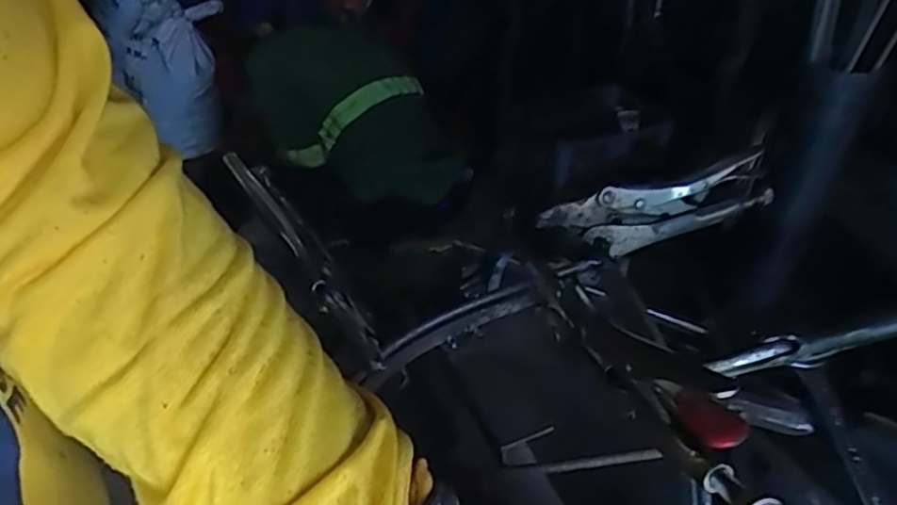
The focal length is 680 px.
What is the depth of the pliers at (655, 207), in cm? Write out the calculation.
Opposite edges: (537, 227), (762, 148)
True size across the line of sight ≈ 15.3 cm
Size in the image = √((762 − 537)² + (227 − 148)²) = 238 px
Depth = focal length × true size / size in the image = 680 × 15.3 / 238 = 43.7 cm
